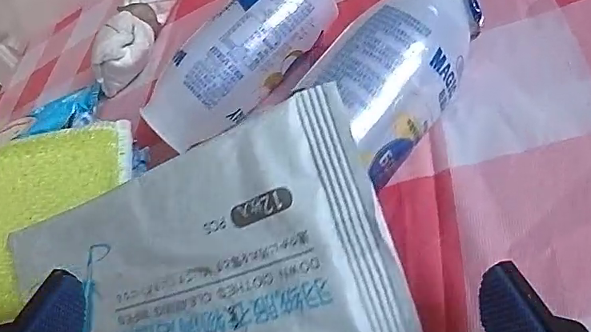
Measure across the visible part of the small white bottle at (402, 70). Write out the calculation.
Physical span ≈ 3.9 cm
Opposite edges: (350, 25), (444, 107)
Span in the image = √((444 - 350)² + (107 - 25)²) = 125 px
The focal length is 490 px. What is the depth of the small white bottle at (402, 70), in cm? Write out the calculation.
Depth = focal length × physical span / span in the image = 490 × 3.9 / 125 = 15.3 cm
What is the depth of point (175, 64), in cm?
20.2
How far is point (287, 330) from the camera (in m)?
0.12
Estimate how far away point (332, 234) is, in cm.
11.9
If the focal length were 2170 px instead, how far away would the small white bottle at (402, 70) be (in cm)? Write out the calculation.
Depth = focal length × physical span / span in the image = 2170 × 3.9 / 125 = 67.7 cm
